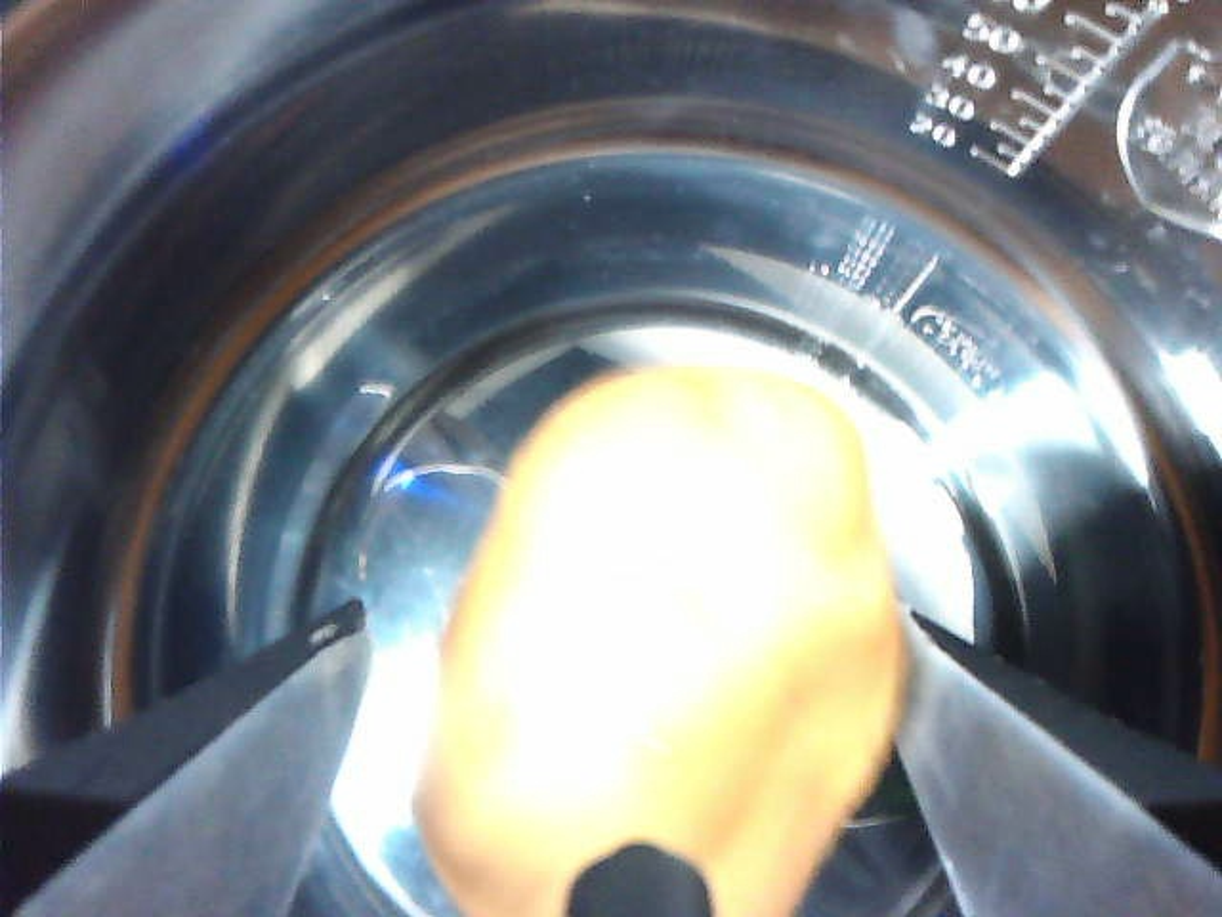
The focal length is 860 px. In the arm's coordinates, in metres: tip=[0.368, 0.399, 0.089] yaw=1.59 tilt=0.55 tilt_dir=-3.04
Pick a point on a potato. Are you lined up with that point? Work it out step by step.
Potato: pixel (669, 652)
Going straight down, the gripper lands at: (625, 622)
Error right in the image ≈ 0.007 m
Error up in the image ≈ -0.003 m
Image right, in the arm's axes = (cos(yaw), sin(yaw)) = (cos(1.59), sin(1.59)) = (-0.019, 1.000)
Image up, in the arm's axes = (-sin(yaw), cos(yaw)) = (-1.000, -0.019)
Move = error right · image right + error up · image up = 0.007 · (-0.019, 1.000) + (-0.003) · (-1.000, -0.019) = (0.003, 0.007) m
Target = tip + move = (0.368, 0.399) + (0.003, 0.007) = (0.371, 0.406) m
Length of the move = √(0.003² + 0.007²) = 0.008 m
Lined up (within 0.02 m)? 0.008 < 0.02, so yes
